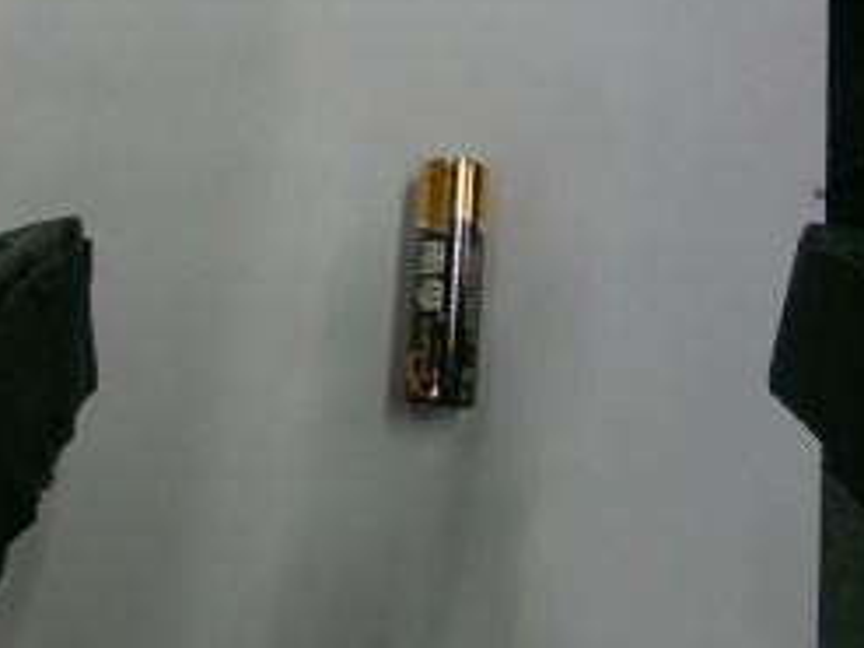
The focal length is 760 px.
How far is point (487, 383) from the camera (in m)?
0.157
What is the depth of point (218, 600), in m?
0.147
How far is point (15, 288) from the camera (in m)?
0.078
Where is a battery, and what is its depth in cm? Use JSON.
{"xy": [452, 176], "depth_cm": 15.4}
